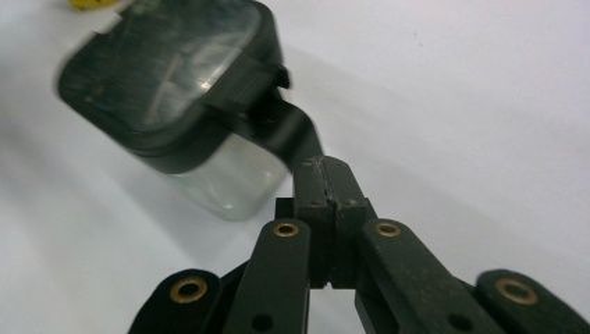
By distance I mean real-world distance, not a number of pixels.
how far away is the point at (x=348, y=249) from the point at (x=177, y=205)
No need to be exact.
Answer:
Around 0.14 meters.
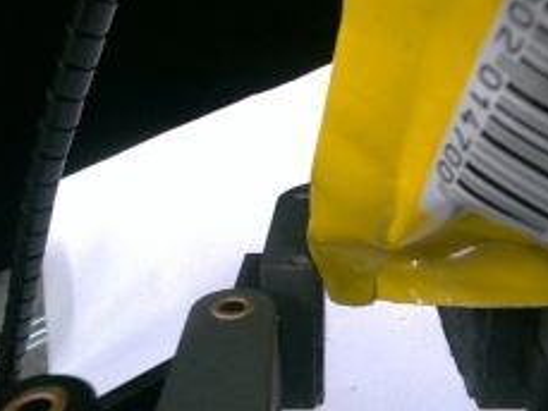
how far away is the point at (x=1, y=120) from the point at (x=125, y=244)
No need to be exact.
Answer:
Around 0.66 meters.
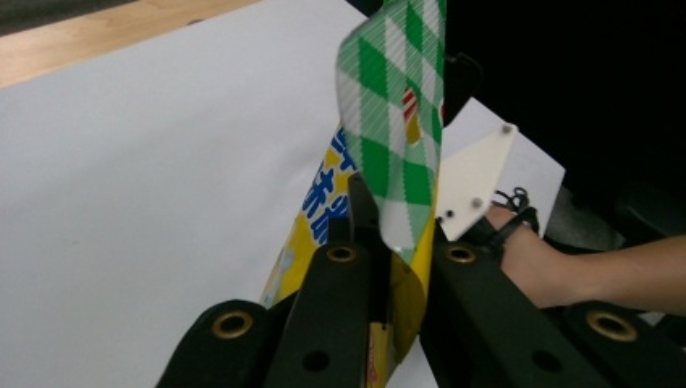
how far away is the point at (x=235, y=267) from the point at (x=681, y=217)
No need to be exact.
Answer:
Around 0.52 meters.
